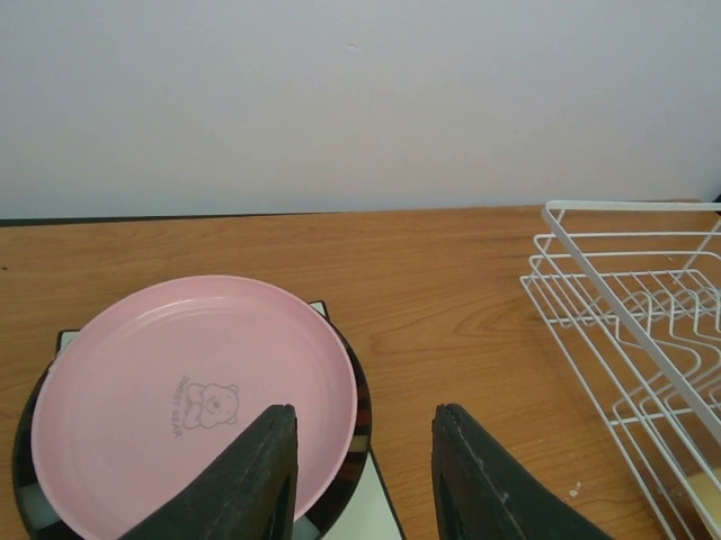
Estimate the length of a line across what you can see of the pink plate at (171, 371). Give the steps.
Physical size ≈ 19.8 cm
Edge pixels: (33, 420), (354, 385)
Size in the image = √((354 − 33)² + (420 − 385)²) = 323 px
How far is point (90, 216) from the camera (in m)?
0.488
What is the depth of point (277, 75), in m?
0.430
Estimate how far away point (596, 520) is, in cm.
33.6
